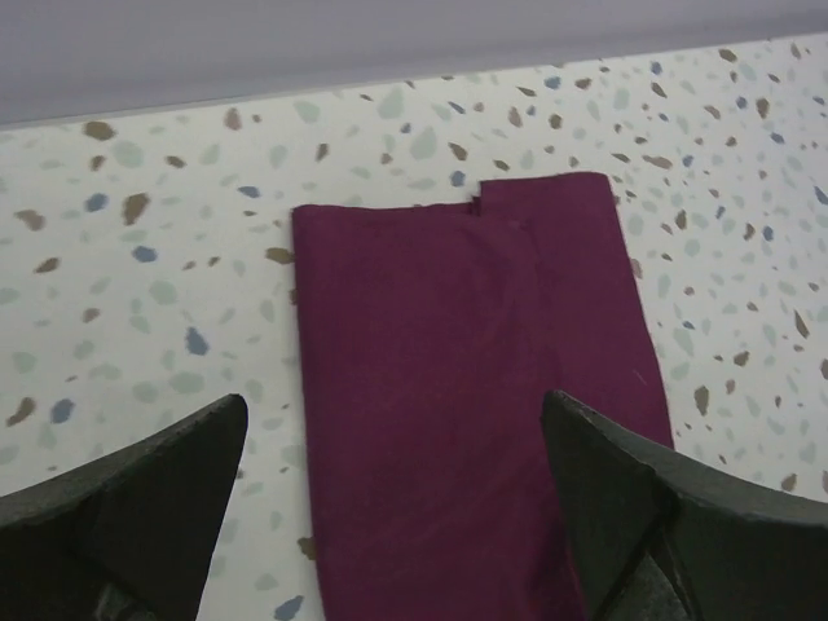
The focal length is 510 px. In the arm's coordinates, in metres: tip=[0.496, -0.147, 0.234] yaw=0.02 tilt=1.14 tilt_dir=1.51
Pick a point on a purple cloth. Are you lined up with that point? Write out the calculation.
Purple cloth: at (446, 313)
Going straight down, the gripper lands at: (349, 436)
Gap right in the image ≈ 0.070 m
Gap up in the image ≈ 0.093 m
Image right, in the arm's axes = (cos(yaw), sin(yaw)) = (cos(0.02), sin(0.02)) = (1.000, 0.020)
Image up, in the arm's axes = (-sin(yaw), cos(yaw)) = (-0.020, 1.000)
Move = gap right × image right + gap up × image up = 0.070 × (1.000, 0.020) + 0.093 × (-0.020, 1.000) = (0.068, 0.094) m
Goal = tip + move = (0.496, -0.147) + (0.068, 0.094) = (0.564, -0.053) m
Length of the move = √(0.068² + 0.094²) = 0.116 m
Lined up (within 0.02 m)? 0.116 ≥ 0.02, so no
